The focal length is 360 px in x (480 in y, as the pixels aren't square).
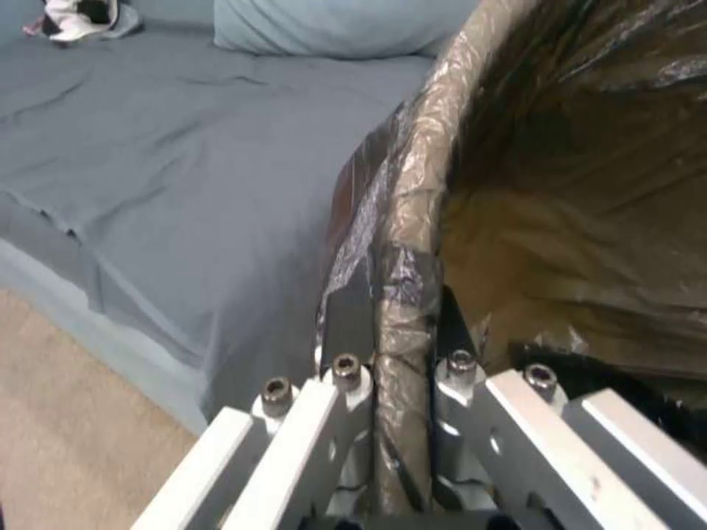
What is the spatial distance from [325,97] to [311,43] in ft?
0.605

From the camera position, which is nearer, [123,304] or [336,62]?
[123,304]

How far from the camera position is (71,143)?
58.4cm

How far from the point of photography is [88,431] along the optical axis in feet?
1.979

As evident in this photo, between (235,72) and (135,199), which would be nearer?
(135,199)

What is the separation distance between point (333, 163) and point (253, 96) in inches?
10.64

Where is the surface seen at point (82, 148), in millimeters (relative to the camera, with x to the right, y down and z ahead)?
(-432, -148, 571)

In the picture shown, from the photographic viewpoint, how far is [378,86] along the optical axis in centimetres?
69.8

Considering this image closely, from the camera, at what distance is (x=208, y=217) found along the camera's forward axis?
44.1cm

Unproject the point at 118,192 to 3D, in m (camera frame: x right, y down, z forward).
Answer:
(-0.316, -0.080, 0.482)

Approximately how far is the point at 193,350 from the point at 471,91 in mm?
318

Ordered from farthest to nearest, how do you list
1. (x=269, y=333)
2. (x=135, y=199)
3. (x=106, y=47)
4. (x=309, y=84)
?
1. (x=106, y=47)
2. (x=309, y=84)
3. (x=135, y=199)
4. (x=269, y=333)

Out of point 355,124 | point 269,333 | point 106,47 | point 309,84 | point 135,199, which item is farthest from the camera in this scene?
point 106,47

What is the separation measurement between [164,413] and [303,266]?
383 millimetres

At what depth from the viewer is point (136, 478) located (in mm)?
556

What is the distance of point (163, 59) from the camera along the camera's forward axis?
0.856 m

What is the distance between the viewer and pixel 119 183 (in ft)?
1.628

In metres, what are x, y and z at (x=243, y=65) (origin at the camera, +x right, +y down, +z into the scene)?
(-0.246, -0.349, 0.809)

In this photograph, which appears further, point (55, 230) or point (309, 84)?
point (309, 84)

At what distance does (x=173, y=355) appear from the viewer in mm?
394

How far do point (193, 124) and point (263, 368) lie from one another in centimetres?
39.0

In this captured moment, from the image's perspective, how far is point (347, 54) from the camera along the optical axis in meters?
0.782

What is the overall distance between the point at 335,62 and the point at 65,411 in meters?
0.722
